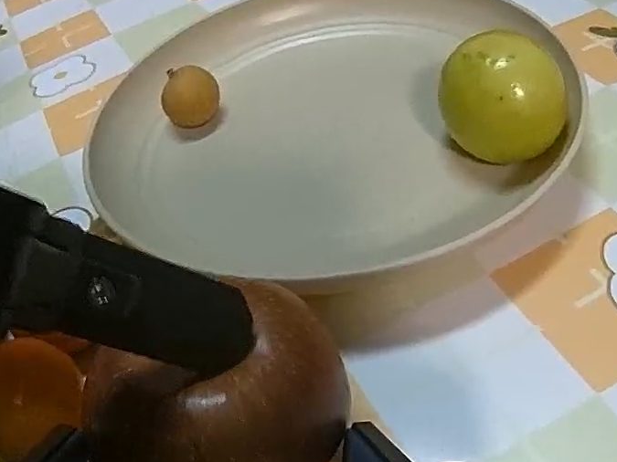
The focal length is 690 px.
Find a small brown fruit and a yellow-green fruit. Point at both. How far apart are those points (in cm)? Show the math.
Small brown fruit: pixel (189, 98), depth ≈ 28.5 cm
Yellow-green fruit: pixel (504, 93), depth ≈ 20.9 cm
Difference across the image ≈ 10.9 cm
Depth difference = 28.5 - 20.9 = 7.6 cm
Distance = √(difference across the image² + depth difference²) = √(10.9² + 7.6²) = 13.3 cm
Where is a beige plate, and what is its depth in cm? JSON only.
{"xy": [326, 176], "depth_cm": 25.4}
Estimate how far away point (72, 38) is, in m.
0.41
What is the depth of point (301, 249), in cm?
23.3
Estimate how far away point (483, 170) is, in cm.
23.2
